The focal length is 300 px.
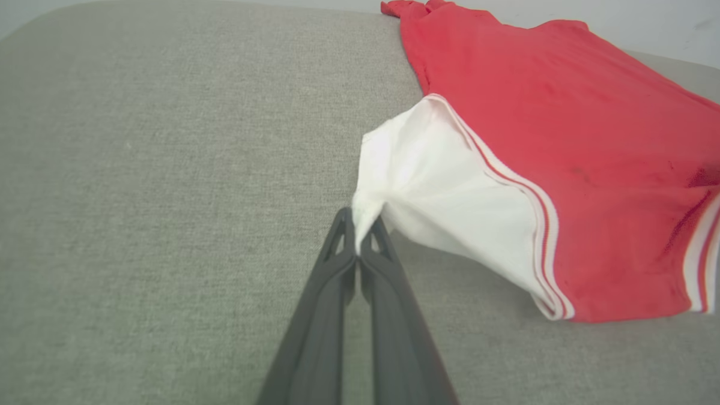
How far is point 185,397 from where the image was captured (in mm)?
121

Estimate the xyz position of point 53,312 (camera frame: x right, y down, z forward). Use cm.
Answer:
(-13.9, 5.0, 13.0)

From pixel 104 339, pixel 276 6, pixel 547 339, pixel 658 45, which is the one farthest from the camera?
pixel 658 45

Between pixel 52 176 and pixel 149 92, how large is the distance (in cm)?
8.3

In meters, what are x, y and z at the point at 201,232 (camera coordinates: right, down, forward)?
(-0.083, 0.016, 0.156)

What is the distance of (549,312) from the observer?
15.0cm

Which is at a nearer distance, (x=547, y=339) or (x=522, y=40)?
(x=547, y=339)

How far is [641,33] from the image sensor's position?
1.817 feet

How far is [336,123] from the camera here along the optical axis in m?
0.208

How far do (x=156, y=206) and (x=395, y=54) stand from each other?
236mm

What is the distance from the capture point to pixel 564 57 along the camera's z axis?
0.965 ft

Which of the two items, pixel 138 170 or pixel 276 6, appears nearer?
pixel 138 170

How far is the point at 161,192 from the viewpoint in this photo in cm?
16.6

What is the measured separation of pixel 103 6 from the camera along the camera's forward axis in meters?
0.299

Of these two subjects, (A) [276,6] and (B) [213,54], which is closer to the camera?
(B) [213,54]

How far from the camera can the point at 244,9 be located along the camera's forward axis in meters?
0.313

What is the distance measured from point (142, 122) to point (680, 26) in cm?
93.4

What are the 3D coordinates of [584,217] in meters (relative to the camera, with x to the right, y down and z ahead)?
(0.140, 0.009, 0.177)

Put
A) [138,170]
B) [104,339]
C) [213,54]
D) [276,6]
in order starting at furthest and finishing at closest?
[276,6], [213,54], [138,170], [104,339]

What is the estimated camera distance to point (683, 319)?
161 millimetres

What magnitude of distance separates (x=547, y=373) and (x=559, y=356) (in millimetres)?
12

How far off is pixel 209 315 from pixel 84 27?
322mm

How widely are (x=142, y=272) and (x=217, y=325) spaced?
47 mm
